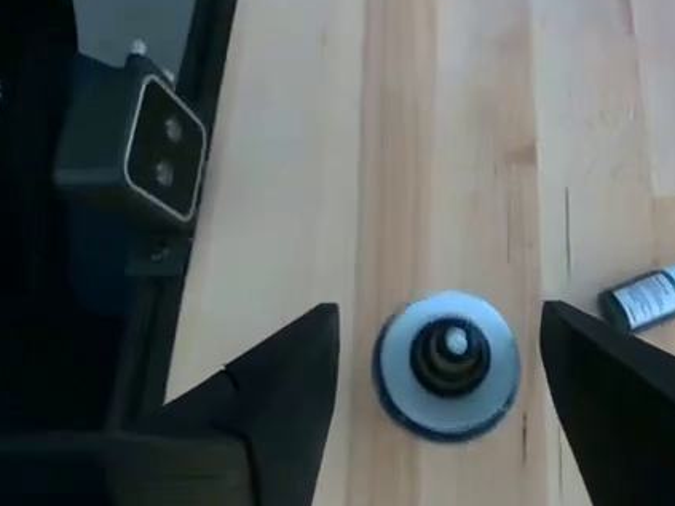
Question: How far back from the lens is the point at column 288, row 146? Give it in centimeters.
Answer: It's 22.9 cm away.

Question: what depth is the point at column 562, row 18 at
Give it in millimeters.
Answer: Maybe 225 mm.

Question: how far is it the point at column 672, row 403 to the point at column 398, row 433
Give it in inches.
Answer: 5.4 in

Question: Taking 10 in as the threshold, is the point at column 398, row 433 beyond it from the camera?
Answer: no

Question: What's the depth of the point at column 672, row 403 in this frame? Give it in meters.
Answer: About 0.060 m.

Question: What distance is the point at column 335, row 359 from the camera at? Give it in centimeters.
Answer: 10.3 cm.

